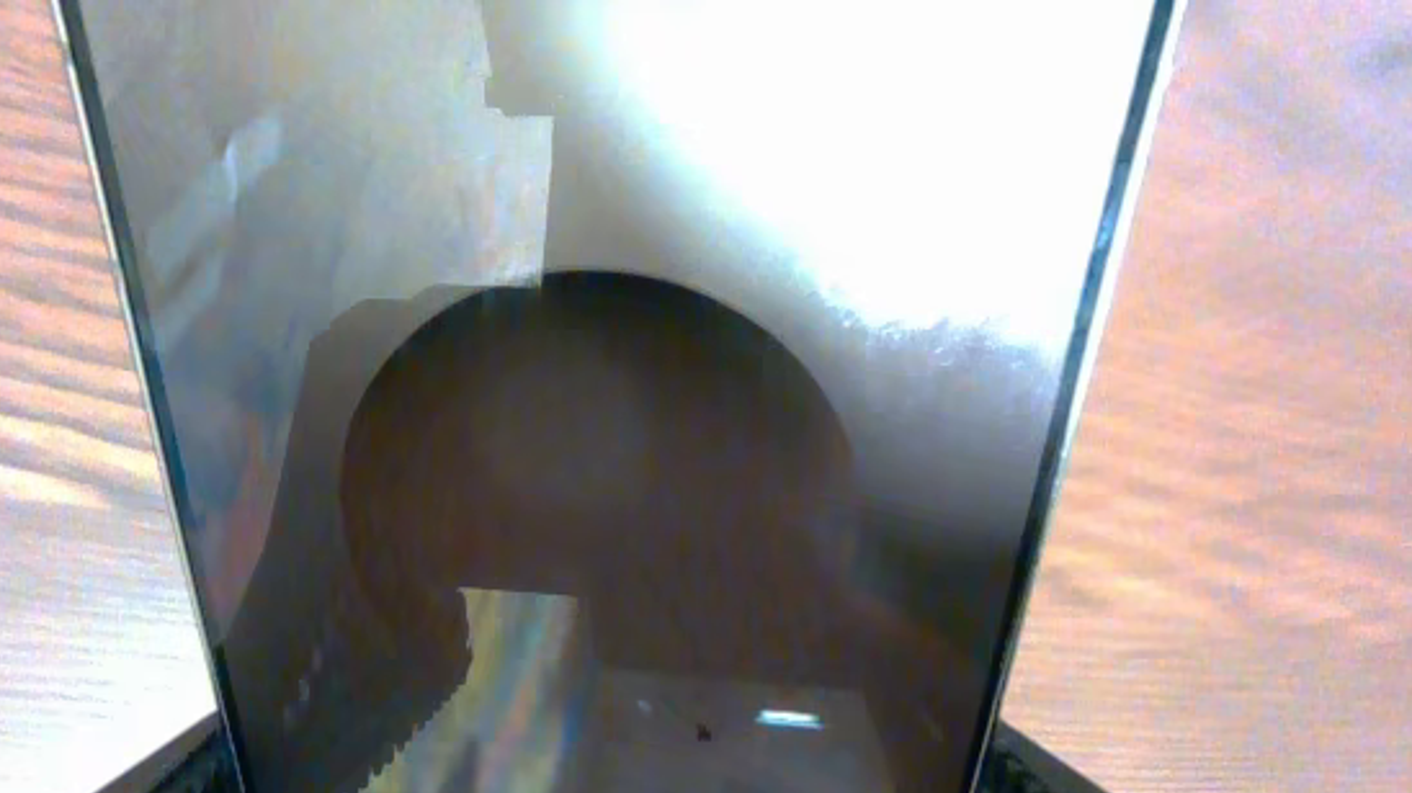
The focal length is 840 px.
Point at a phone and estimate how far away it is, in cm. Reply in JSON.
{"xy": [614, 279], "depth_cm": 7.1}
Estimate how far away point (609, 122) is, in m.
0.066
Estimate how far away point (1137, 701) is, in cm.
31.8
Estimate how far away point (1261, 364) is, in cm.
34.0
